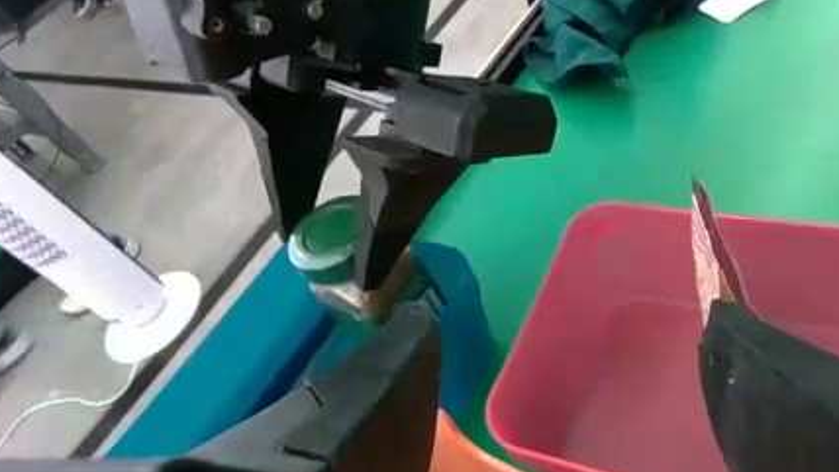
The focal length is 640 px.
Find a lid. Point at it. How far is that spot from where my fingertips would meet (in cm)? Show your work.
Where the fingertips would meet: at (567, 337), depth: about 11.0 cm
Lid: at (318, 247), depth: about 28.8 cm
Ahead = object depth - fingertip depth = 28.8 - 11.0 = 17.8 cm
Right of the fingertips: about -9.6 cm
Down from the fingertips: about -0.9 cm
Total distance = sqrt(ahead^2 + right^2 + down^2) = sqrt(17.8^2 + (-9.6)^2 + (-0.9)^2) = 20.2 cm
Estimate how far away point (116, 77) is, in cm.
323.8
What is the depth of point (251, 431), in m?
0.063
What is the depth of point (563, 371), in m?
0.300
